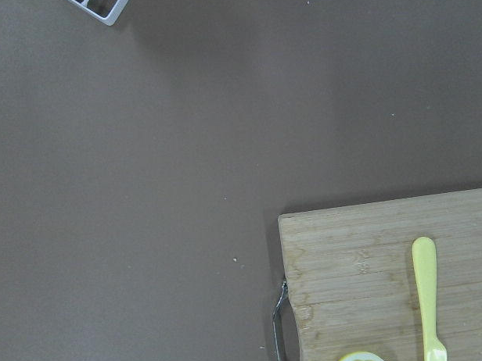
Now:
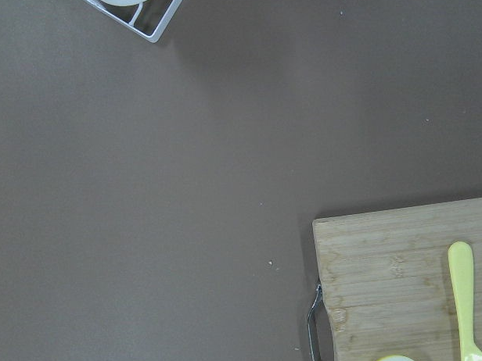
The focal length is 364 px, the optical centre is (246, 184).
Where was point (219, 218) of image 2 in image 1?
[181, 214]
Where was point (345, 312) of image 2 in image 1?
[311, 309]
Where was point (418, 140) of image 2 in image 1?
[384, 134]
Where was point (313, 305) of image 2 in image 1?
[278, 303]
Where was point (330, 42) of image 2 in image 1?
[297, 31]
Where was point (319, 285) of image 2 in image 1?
[285, 282]
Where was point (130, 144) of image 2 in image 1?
[84, 134]
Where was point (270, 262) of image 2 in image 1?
[235, 260]
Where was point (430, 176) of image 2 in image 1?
[396, 170]
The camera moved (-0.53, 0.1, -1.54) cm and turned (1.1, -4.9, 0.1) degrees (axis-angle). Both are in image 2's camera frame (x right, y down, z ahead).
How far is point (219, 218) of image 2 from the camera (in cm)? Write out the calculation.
Same point in image 1: (181, 214)
Lens distortion: small
Corrected for the turn = (181, 214) rotated by (-1.1, 4.9, -0.1) degrees = (213, 221)
Disparity in x = 213 − 219 = -6 px, too small to triangulate
Depth by eye ≈ 36.8 cm
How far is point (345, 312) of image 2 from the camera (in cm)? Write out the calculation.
Same point in image 1: (311, 309)
Lens distortion: small
Corrected for the turn = (311, 309) rotated by (-1.1, 4.9, -0.1) degrees = (345, 319)
Disparity in y = 319 − 312 = 7 px, too small to triangulate
Depth by eye ≈ 34.7 cm
